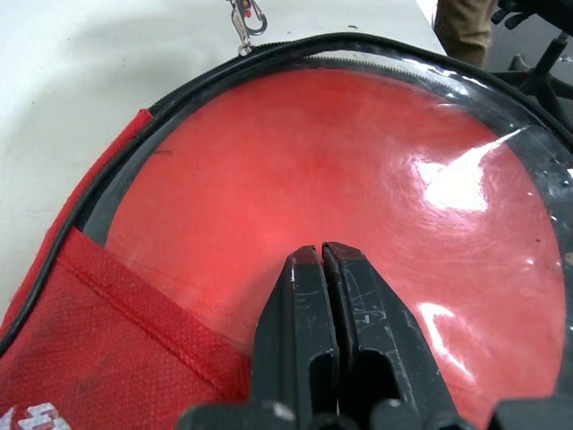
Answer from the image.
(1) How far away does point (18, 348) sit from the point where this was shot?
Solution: Approx. 0.087 m
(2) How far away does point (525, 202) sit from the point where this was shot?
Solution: Approx. 0.131 m
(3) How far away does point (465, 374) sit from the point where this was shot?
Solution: Approx. 0.098 m
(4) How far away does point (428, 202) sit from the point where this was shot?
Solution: Approx. 0.126 m
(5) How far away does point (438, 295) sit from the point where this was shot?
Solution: Approx. 0.108 m
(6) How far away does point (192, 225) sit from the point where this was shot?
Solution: Approx. 0.110 m
